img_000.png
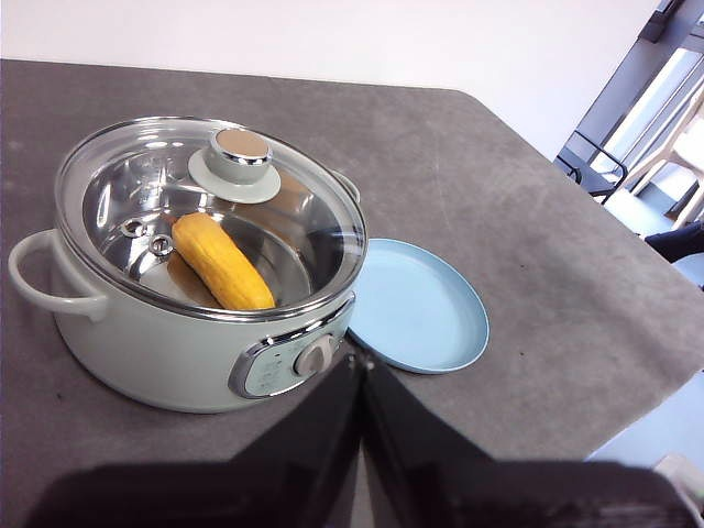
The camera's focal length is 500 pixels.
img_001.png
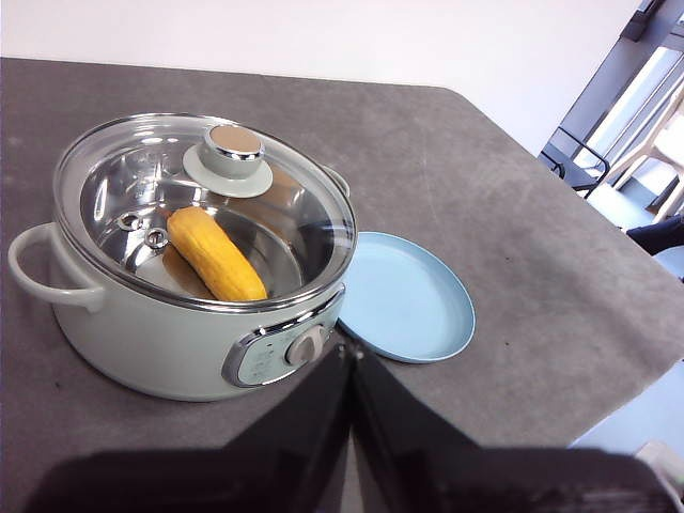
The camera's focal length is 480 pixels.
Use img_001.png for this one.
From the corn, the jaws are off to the right as seen in the photo.
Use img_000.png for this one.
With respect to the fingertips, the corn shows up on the left side of the frame.
